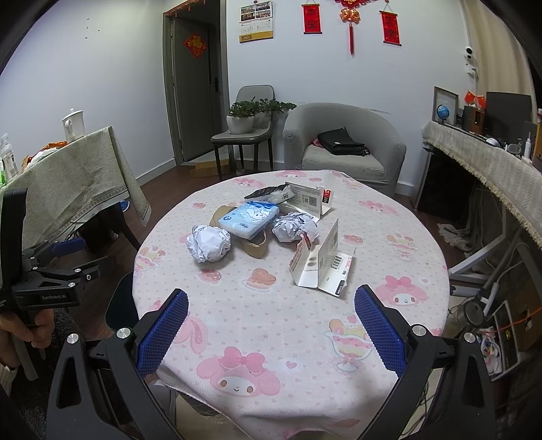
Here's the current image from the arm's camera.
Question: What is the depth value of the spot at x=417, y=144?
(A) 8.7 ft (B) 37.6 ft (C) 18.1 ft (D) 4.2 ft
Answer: (D)

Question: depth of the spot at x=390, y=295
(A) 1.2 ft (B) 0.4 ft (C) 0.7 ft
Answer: (C)

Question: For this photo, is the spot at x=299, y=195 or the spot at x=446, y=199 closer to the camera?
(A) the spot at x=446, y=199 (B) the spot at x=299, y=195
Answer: (B)

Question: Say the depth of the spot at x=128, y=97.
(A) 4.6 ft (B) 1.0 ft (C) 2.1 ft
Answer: (A)

